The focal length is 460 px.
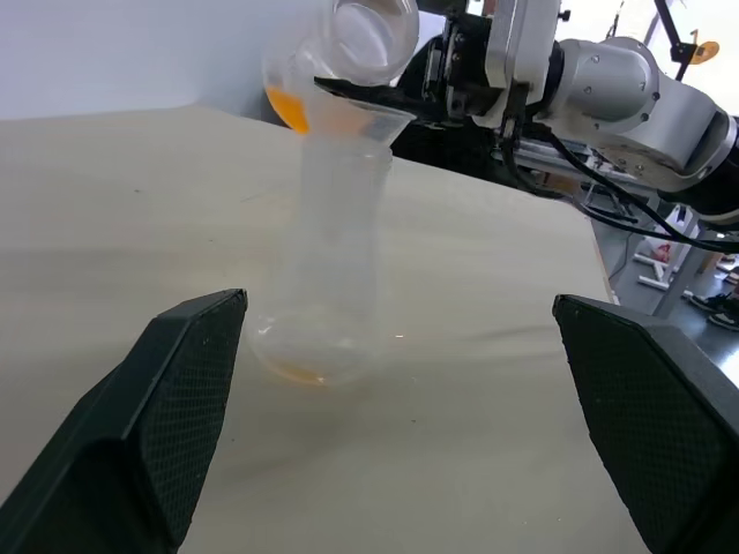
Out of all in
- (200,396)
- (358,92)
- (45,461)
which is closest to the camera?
(45,461)

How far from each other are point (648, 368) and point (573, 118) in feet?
0.871

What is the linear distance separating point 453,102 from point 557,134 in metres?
0.093

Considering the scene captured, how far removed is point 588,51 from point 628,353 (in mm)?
262

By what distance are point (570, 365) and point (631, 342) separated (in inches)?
0.94

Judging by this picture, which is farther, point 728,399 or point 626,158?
point 626,158

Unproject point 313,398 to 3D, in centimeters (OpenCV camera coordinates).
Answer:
(-3.1, 6.9, 26.2)

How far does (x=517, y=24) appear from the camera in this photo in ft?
0.761

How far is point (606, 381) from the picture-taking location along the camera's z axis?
0.082m

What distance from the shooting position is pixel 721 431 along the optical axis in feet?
0.190

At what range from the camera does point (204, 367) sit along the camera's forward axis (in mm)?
77

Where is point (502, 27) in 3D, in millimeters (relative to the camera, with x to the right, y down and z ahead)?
(69, -130, 232)

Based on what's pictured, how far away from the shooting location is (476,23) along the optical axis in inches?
9.85

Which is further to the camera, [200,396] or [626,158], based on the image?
[626,158]

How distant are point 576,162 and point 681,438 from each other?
0.312 meters

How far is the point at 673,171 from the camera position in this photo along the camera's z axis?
30.8 cm

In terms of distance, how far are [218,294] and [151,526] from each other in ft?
0.149

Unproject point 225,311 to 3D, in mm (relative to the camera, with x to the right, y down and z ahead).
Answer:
(-28, 6, 90)

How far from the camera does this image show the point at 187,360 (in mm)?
71

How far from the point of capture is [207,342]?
0.259ft

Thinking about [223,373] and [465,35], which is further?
[465,35]

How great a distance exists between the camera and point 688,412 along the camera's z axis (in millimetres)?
62

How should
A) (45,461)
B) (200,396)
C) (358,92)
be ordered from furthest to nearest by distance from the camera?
1. (358,92)
2. (200,396)
3. (45,461)
